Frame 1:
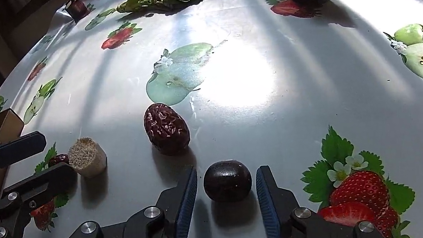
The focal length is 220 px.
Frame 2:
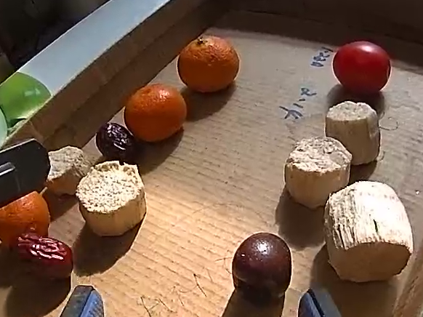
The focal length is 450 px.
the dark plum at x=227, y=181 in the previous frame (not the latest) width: 3 cm
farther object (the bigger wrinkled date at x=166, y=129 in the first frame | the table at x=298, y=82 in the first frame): the table
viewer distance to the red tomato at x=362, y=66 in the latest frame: 22 cm
